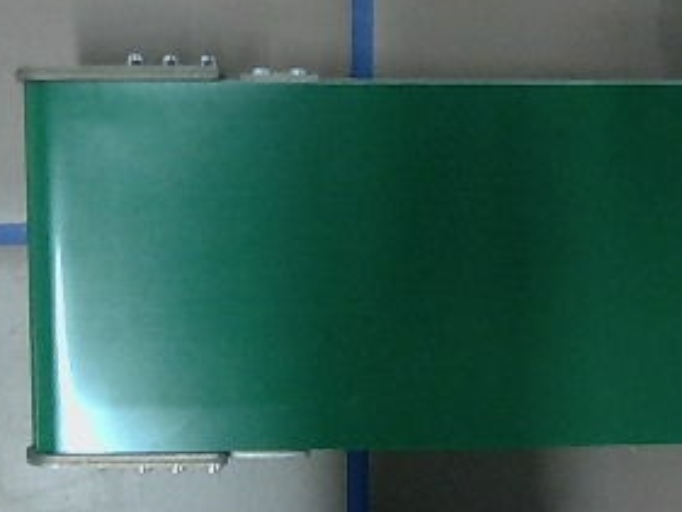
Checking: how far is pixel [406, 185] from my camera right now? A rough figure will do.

0.45m.

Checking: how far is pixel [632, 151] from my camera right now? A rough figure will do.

0.45m.

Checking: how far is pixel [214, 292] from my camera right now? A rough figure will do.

0.45m.

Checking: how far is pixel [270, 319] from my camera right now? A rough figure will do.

0.45m.

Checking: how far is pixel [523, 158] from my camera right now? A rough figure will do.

0.45m.

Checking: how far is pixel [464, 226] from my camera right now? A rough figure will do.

0.45m.

